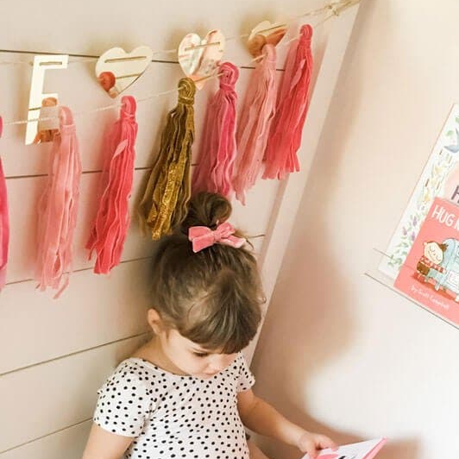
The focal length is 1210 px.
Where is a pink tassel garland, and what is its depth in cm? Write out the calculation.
Position in the image: (59, 208)
Edge pixels: (56, 298), (68, 108)
Apparent size = √((68 - 56)² + (298 - 108)²) = 190 px
True size ≈ 24.2 cm
Distance = focal length × true size / apparent size = 1210 × 24.2 / 190 = 154.1 cm
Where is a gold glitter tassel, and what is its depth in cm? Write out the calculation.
Position in the image: (172, 166)
Edge pixels: (158, 237), (189, 78)
Apparent size = √((189 - 158)² + (237 - 78)²) = 162 px
True size ≈ 22.4 cm
Distance = focal length × true size / apparent size = 1210 × 22.4 / 162 = 167.3 cm
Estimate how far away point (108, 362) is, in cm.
186.0
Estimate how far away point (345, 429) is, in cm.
214.4
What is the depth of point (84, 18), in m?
1.469
